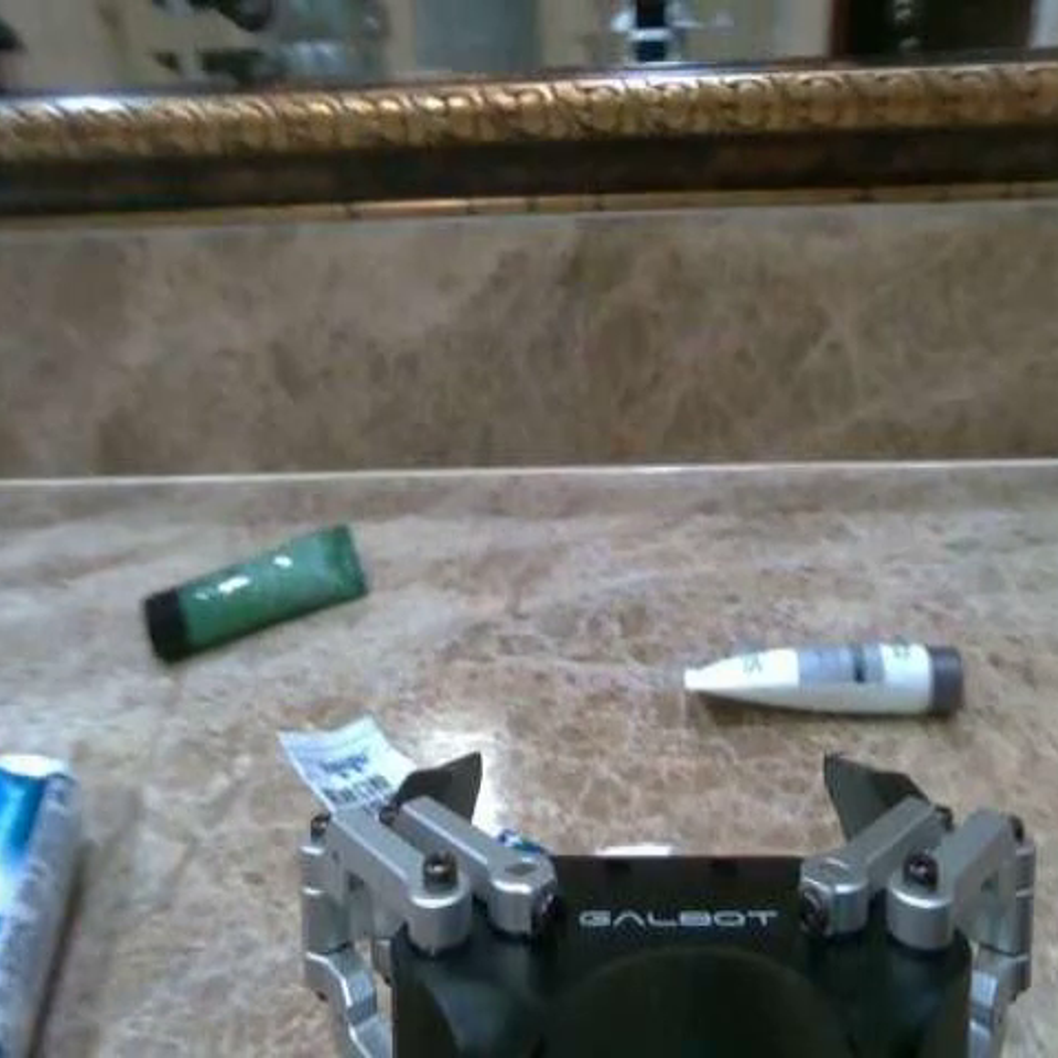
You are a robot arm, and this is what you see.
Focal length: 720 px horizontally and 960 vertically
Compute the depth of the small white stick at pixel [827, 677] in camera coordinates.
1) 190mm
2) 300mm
2

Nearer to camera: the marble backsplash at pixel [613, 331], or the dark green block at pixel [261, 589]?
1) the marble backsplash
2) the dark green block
2

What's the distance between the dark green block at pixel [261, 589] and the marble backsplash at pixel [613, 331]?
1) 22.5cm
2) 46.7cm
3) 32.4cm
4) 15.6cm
1

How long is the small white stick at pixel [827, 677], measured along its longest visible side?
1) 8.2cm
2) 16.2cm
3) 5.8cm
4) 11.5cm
4

